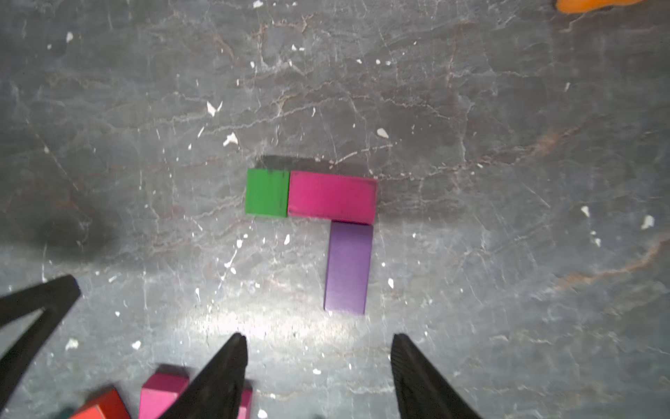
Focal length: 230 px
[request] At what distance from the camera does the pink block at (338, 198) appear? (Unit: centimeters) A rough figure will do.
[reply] 16
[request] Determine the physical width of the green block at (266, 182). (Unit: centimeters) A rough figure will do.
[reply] 3
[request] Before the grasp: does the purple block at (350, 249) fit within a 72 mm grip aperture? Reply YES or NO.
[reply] YES
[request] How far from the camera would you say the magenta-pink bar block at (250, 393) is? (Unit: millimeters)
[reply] 184
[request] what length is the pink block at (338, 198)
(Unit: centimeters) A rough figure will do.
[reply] 6
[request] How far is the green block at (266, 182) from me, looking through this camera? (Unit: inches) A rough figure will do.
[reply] 6
